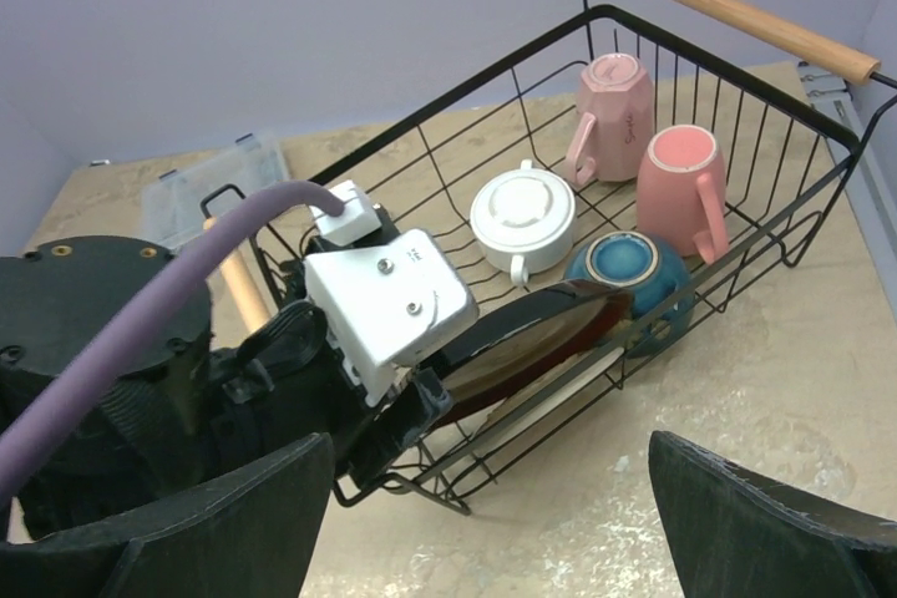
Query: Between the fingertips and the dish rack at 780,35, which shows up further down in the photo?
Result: The fingertips.
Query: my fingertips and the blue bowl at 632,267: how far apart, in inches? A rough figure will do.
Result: Roughly 13 in.
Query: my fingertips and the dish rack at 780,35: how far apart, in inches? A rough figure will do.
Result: Roughly 16 in.
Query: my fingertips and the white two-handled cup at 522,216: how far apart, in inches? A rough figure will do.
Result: Roughly 16 in.
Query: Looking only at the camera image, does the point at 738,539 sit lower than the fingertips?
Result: Yes.
